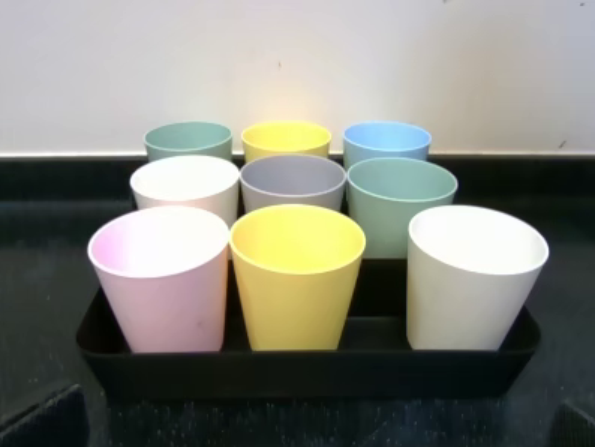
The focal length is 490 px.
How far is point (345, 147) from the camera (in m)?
0.418
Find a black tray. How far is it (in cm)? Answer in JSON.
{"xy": [373, 368], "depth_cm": 26.7}
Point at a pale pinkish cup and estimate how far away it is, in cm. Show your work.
Position in the image: (158, 249)
Opposite edges: (158, 207), (158, 351)
Size in pixels = 351 - 207 = 144 px
True size ≈ 8.4 cm
Distance = focal length · true size / size in pixels = 490 · 8.4 / 144 = 28.6 cm
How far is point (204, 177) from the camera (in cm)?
36.4
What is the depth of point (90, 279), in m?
0.389
